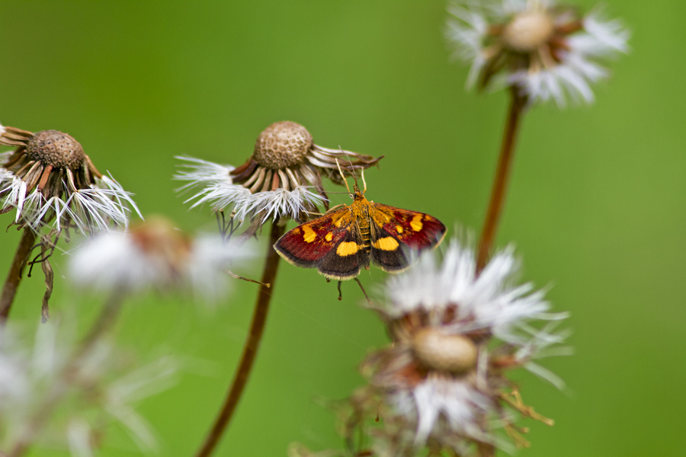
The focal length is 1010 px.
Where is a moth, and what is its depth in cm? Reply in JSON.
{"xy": [359, 238], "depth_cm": 9.7}
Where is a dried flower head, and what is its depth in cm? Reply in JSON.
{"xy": [274, 176], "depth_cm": 9.2}
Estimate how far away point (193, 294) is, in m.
0.086
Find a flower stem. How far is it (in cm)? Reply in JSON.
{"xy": [501, 177], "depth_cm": 11.1}
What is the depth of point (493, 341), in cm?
10.5
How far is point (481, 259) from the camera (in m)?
0.106
